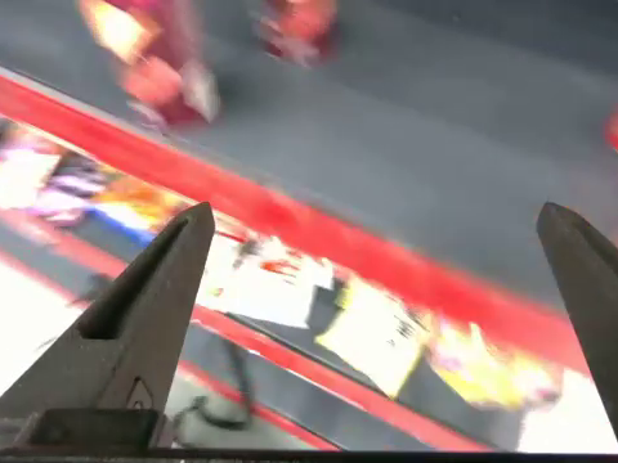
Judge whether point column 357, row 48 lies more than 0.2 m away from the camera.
yes
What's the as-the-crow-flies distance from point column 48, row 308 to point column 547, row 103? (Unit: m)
around 1.30 m
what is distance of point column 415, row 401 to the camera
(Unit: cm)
around 63 cm
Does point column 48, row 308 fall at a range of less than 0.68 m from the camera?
no
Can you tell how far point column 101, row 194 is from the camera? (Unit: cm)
around 80 cm
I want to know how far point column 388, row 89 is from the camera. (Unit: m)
around 0.39 m
